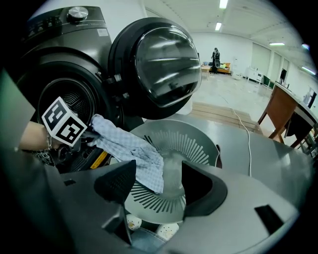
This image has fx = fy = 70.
Input: Which is the closer of the two, point (223, 89) or point (170, 168)?
Output: Point (170, 168)
Input: Can you measure point (177, 188) to point (157, 69)?
Output: 21.9 in
Input: Which is nearer in depth, point (157, 130) or point (162, 70)?
Output: Point (162, 70)
Input: Which of point (177, 188) and point (224, 152) is at the greater distance from the camera?
Output: Point (224, 152)
Input: What's the spatial distance between point (162, 70) and point (170, 168)?
Output: 19.7 in
Input: Estimate the camera's range to point (157, 69).
Output: 8.1 in
